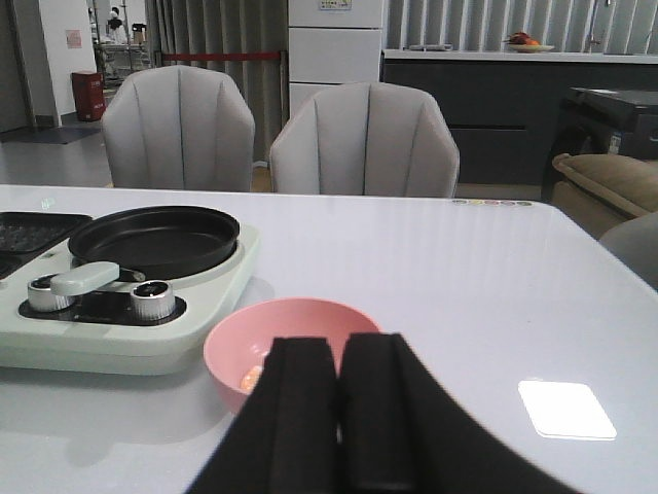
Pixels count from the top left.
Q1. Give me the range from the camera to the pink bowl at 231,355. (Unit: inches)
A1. approx. 15.3 inches

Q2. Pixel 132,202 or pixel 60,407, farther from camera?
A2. pixel 132,202

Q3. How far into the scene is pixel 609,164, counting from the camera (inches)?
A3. approx. 57.7 inches

